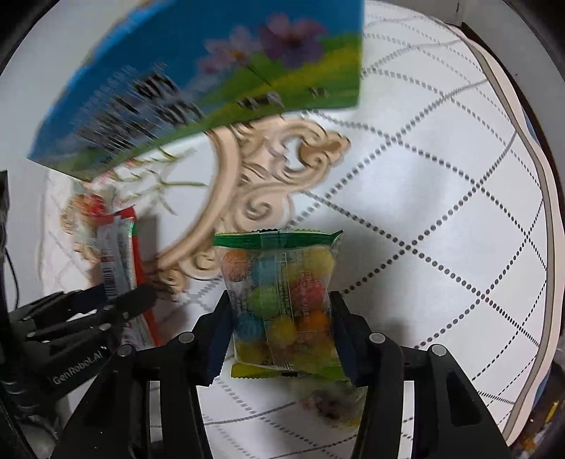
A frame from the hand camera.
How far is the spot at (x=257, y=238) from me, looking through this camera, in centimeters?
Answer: 10.3 cm
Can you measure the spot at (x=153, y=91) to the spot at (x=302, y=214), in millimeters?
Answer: 138 mm
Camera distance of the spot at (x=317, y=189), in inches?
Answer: 5.1 in
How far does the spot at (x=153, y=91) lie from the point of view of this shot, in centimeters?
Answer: 10.8 cm
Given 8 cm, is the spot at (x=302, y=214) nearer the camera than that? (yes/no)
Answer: no
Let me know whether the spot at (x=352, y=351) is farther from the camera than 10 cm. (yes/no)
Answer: no
